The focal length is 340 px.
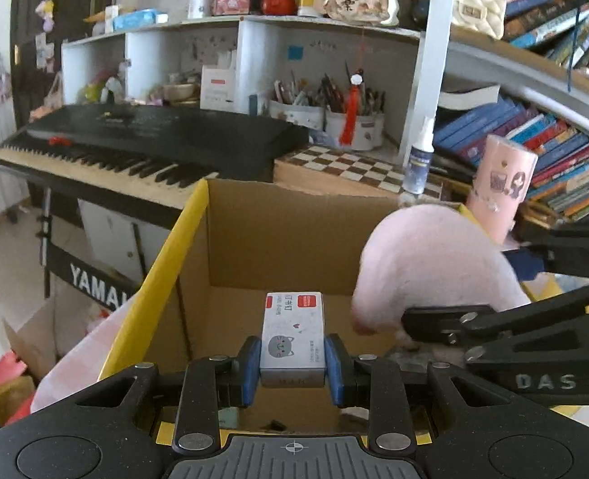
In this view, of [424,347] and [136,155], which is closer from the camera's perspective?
[424,347]

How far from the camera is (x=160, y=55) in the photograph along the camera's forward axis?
2.935ft

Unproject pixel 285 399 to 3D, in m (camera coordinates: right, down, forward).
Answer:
(-0.007, 0.121, 0.235)

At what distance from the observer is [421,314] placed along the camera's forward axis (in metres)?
0.149

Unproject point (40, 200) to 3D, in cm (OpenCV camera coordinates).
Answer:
(-172.9, -29.5, 181.1)

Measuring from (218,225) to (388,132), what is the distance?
0.644 meters

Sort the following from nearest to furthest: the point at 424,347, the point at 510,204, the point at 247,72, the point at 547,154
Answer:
the point at 424,347 < the point at 510,204 < the point at 547,154 < the point at 247,72

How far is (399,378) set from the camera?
83mm

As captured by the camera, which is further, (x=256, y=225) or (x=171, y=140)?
(x=171, y=140)

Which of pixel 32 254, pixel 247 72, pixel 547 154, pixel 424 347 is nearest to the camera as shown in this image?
pixel 424 347

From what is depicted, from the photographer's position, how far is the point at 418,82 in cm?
51.2

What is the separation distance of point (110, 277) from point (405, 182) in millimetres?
809

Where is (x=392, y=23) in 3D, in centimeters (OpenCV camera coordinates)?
(17.0, -38.6, 49.1)

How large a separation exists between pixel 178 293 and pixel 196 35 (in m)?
1.033

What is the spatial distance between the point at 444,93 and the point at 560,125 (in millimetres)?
263

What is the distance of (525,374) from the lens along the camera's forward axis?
0.078 meters

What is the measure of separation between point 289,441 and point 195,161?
1.823ft

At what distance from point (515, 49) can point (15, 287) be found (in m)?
2.029

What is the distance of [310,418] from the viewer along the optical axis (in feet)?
0.730

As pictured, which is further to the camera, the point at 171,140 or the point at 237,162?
the point at 171,140

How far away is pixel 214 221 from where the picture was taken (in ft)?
0.963

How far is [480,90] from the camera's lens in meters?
0.505

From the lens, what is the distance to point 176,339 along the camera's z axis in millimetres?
210
